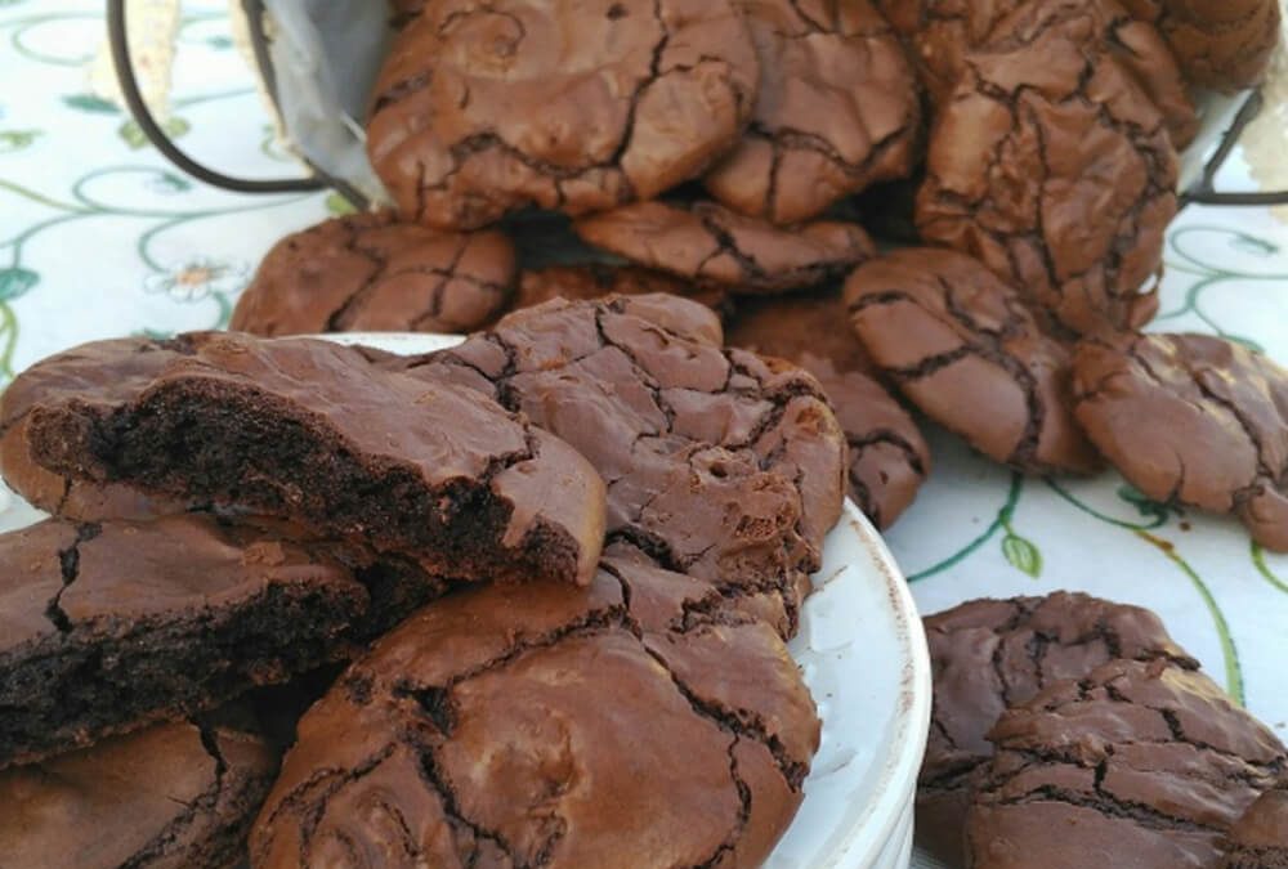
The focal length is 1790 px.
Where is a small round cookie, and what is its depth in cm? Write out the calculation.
Pixel: (728, 246)
Edge pixels: (573, 228), (870, 256)
Size in the image = √((870 - 573)² + (256 - 228)²) = 298 px
Real size ≈ 6.9 cm
Distance = focal length · real size / size in the image = 1790 · 6.9 / 298 = 41.4 cm
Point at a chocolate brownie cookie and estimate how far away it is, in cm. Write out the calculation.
Pixel: (674, 431)
Edge pixels: (500, 323), (828, 528)
Size in the image = √((828 - 500)² + (528 - 323)²) = 387 px
Real size ≈ 7.1 cm
Distance = focal length · real size / size in the image = 1790 · 7.1 / 387 = 32.8 cm
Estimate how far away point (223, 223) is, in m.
0.535
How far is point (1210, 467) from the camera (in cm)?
40.5
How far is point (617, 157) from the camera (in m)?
0.411
